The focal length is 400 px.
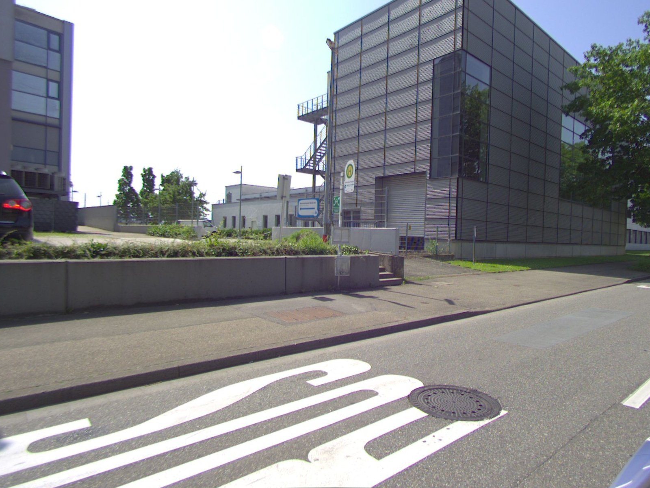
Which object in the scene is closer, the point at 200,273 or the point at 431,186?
the point at 200,273

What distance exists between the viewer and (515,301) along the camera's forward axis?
979 centimetres

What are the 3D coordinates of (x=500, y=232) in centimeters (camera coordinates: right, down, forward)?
(1079, -66, 2444)

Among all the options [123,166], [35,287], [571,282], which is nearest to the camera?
[35,287]

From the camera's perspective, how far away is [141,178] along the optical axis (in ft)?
248

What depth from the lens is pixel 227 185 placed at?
61030 mm

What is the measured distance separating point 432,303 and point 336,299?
2.12m

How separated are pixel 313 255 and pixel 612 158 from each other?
2667 cm

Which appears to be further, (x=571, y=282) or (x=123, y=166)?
(x=123, y=166)

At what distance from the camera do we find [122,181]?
73.2 metres

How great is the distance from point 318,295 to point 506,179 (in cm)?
1998

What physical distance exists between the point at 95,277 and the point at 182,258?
4.82 feet

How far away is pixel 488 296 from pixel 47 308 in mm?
9345

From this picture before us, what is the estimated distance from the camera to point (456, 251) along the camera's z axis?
21.5 m

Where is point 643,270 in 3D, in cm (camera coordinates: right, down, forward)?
(1569, 126, 1942)

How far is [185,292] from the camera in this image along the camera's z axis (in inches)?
306

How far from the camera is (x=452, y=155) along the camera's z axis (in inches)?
855

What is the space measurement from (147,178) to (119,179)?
4.76 m

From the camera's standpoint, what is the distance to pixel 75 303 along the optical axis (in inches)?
262

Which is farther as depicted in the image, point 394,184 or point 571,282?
point 394,184

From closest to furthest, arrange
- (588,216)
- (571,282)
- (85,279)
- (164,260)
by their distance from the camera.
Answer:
(85,279)
(164,260)
(571,282)
(588,216)

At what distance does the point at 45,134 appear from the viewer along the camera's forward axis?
27501 mm

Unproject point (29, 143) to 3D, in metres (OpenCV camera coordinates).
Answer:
(-19.33, -6.32, 26.93)
